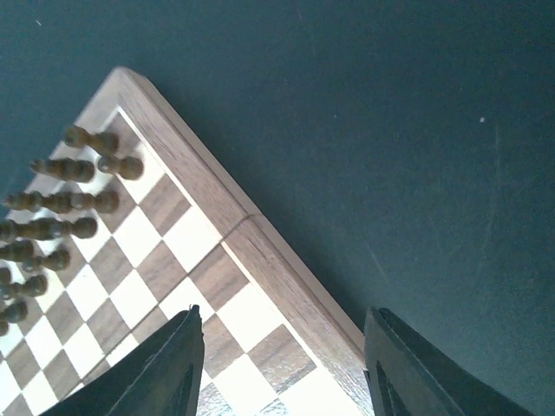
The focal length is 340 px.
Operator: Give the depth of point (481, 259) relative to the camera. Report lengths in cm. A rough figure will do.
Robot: Looks like 18 centimetres.
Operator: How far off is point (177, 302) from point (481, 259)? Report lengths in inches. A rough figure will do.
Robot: About 7 inches.
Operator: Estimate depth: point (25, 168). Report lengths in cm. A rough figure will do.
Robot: Point (25, 168) sits about 30 centimetres away.
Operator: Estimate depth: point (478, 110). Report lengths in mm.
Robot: Looks like 179 millimetres.
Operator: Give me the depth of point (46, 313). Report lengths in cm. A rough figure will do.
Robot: I'd say 25 centimetres.
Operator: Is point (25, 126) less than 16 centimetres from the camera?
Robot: No.
